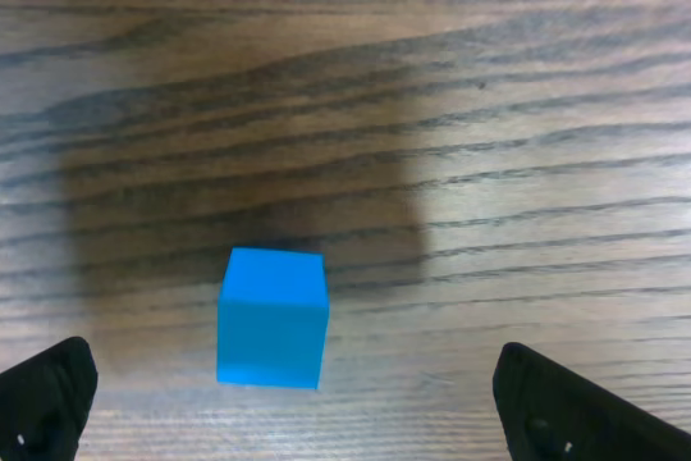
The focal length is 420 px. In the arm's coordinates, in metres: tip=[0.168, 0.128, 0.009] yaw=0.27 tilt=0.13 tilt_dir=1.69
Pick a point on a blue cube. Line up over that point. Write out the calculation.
Blue cube: at (273, 319)
Where the gripper would land: (293, 363)
Offset right in the picture ≈ -0.005 m
Offset up in the picture ≈ 0.012 m
Picture right, in the arm's axes = (cos(yaw), sin(yaw)) = (cos(0.27), sin(0.27)) = (0.964, 0.267)
Picture up, in the arm's axes = (-sin(yaw), cos(yaw)) = (-0.267, 0.964)
Move = offset right · picture right + offset up · picture up = -0.005 · (0.964, 0.267) + 0.012 · (-0.267, 0.964) = (-0.008, 0.010) m
Target = tip + move = (0.168, 0.128) + (-0.008, 0.010) = (0.160, 0.138) m
Distance to move = √((-0.008)² + 0.010²) = 0.013 m
Lined up before the move (within 0.02 m)? 0.013 < 0.02, so yes
